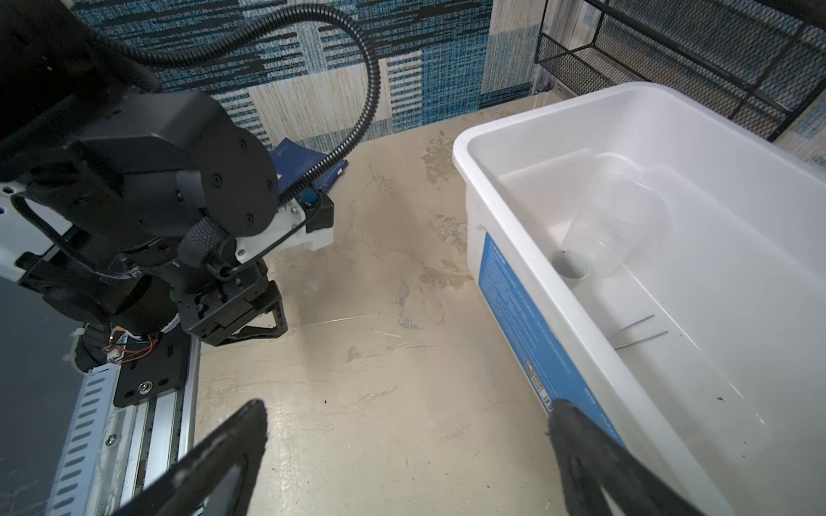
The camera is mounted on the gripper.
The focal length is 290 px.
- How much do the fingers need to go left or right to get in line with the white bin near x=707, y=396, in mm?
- 298 mm to the right, approximately.
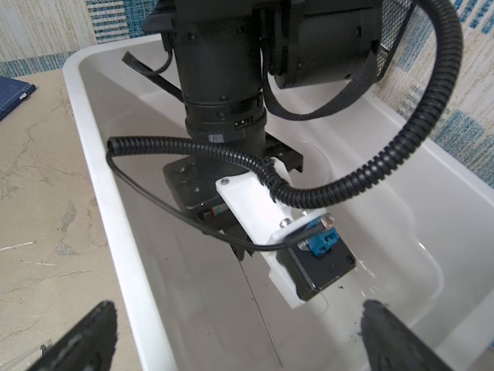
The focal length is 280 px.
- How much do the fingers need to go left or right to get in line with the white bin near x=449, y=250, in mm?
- 169 mm to the right, approximately.
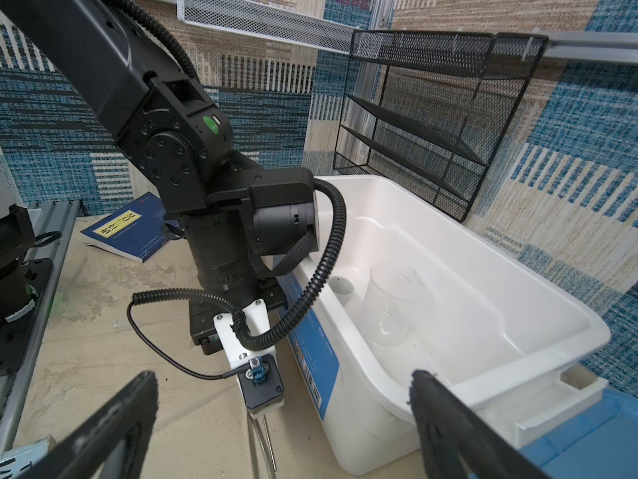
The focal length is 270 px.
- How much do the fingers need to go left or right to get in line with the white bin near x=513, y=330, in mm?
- 255 mm to the right, approximately.
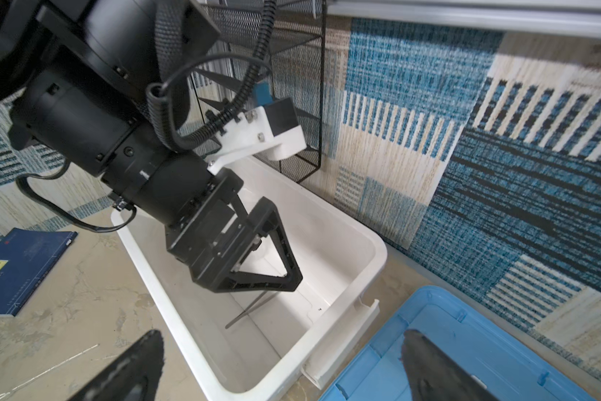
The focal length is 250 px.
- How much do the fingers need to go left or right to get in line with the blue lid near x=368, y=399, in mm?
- 115 mm to the right, approximately.
